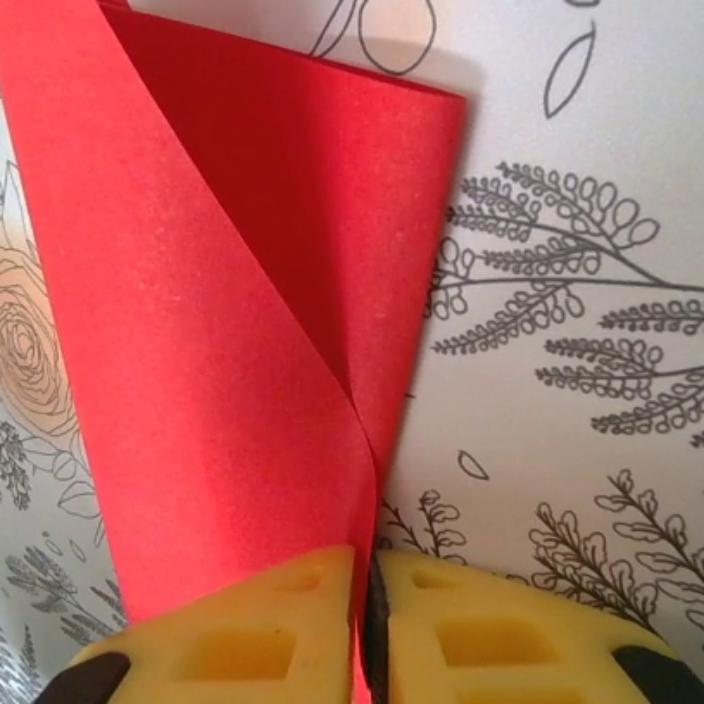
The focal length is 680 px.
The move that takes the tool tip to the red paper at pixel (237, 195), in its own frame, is 16 mm to the left, 50 mm up and 12 mm forward.
